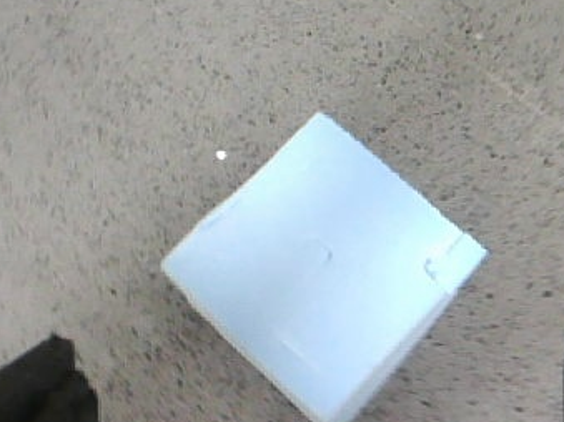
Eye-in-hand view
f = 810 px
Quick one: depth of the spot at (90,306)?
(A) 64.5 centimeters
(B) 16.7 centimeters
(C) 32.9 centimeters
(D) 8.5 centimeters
(C)
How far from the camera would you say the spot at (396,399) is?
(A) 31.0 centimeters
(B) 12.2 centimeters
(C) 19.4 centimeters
(A)
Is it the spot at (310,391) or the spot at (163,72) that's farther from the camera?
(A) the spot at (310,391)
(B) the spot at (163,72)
(B)
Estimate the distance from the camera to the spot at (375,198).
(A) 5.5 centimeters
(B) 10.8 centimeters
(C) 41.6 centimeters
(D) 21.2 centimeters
(D)
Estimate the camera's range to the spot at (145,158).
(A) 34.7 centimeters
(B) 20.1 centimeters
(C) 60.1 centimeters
(A)
